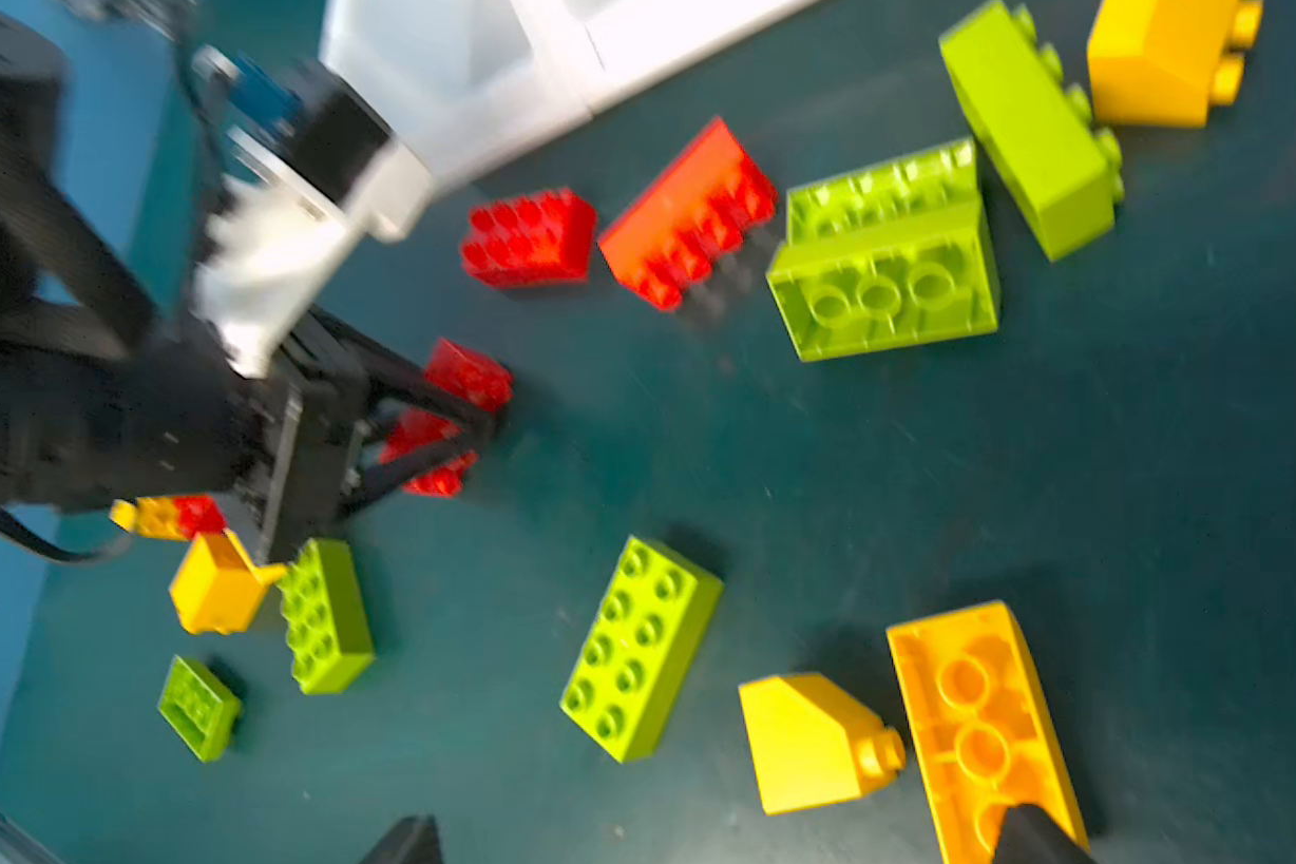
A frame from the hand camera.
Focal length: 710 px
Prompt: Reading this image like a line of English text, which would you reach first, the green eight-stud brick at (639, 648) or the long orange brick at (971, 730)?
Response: The green eight-stud brick

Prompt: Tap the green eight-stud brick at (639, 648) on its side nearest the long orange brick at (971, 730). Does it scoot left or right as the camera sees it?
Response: Left

